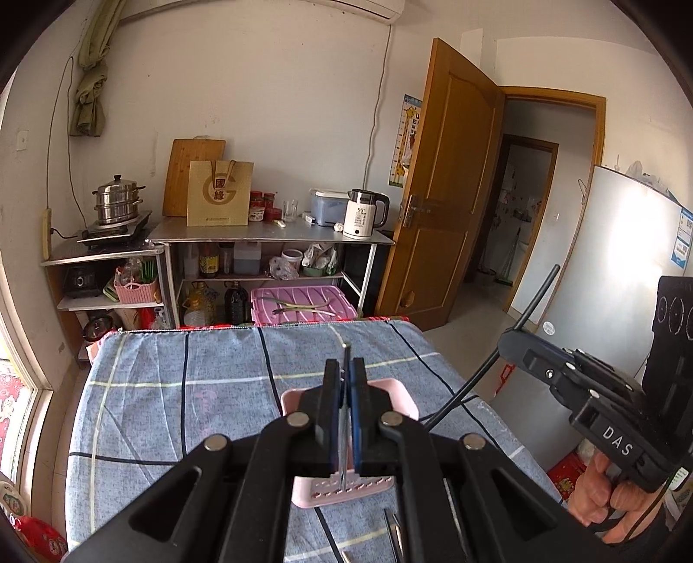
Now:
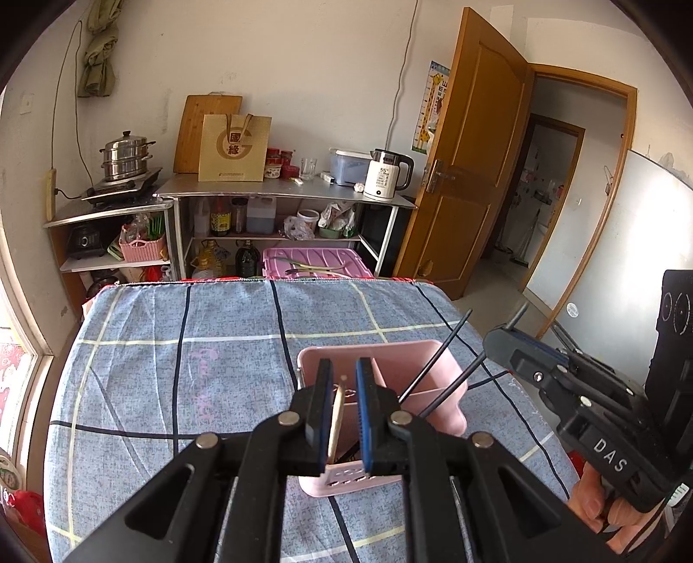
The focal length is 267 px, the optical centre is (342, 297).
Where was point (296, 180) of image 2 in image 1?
[278, 223]
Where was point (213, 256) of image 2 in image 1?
[203, 297]
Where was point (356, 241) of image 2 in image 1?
[339, 278]
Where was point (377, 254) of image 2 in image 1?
[359, 290]
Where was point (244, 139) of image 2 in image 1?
[228, 185]
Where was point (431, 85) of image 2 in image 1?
[405, 119]
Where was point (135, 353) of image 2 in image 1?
[144, 394]
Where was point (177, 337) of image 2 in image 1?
[180, 380]
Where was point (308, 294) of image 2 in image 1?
[292, 339]
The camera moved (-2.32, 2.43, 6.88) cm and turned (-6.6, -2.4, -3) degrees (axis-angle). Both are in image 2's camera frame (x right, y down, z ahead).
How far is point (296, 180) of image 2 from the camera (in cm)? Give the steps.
Match in image 1: (278, 223)
Lens distortion: too large to triangulate
Depth by eye ≈ 121.4 cm
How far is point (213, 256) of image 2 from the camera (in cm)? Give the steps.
Match in image 1: (203, 297)
Lens distortion: too large to triangulate
Depth by eye ≈ 136.0 cm
